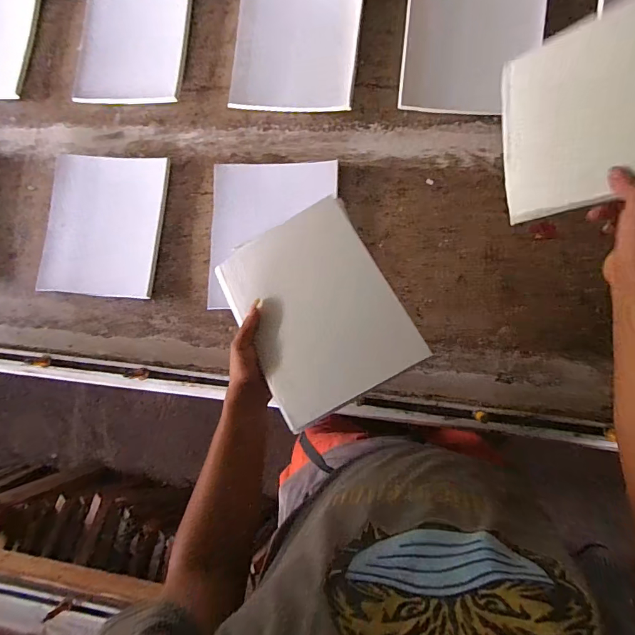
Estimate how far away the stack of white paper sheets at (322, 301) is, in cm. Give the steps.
Edges: (267, 230), (363, 394)
True size: about 26.5 cm
Apparent size = sqrt((363 - 267)^2 + (394 - 230)^2) = 190 px
Focal length: about 410 px
Depth = focal length * true size / apparent size = 410 * 26.5 / 190 = 57.2 cm
